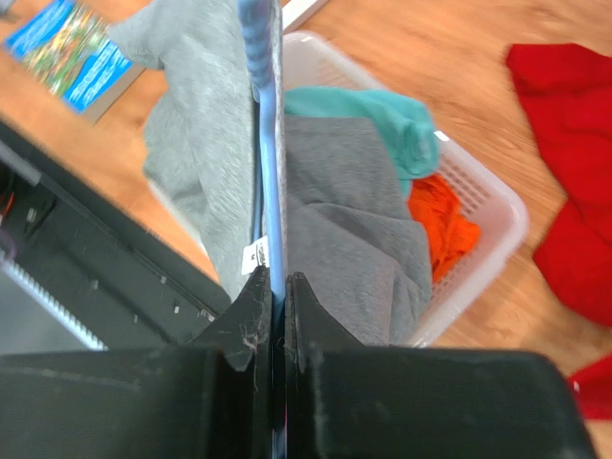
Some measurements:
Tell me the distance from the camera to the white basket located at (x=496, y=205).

43.2 centimeters

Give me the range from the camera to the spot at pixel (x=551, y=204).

51.7 centimeters

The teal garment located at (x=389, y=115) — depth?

42.8 centimeters

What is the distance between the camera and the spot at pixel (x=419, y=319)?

41.9 centimeters

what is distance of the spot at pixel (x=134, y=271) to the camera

54.6 centimeters

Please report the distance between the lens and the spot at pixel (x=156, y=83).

60.8 centimeters

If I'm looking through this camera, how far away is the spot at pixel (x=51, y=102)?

61.9 centimeters

